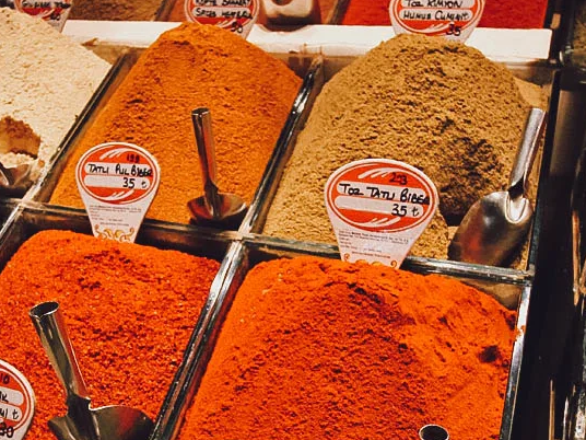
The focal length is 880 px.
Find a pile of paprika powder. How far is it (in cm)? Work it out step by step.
Pixel: (358, 391)
Edge pixels: (213, 351), (500, 428)
Size in the image = √((500 - 213)² + (428 - 351)²) = 297 px
True size ≈ 29.7 cm
Distance from the camera = focal length · true size / size in the image = 880 · 29.7 / 297 = 88.0 cm
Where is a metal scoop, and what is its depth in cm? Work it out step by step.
Pixel: (501, 209)
Edge pixels: (475, 263), (543, 111)
Size in the image = √((543 - 475)² + (263 - 111)²) = 167 px
True size ≈ 18.5 cm
Distance from the camera = focal length · true size / size in the image = 880 · 18.5 / 167 = 97.5 cm
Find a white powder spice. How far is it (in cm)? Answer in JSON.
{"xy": [13, 93], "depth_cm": 132.9}
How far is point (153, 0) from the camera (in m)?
1.573
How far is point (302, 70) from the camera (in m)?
1.325
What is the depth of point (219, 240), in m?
1.060
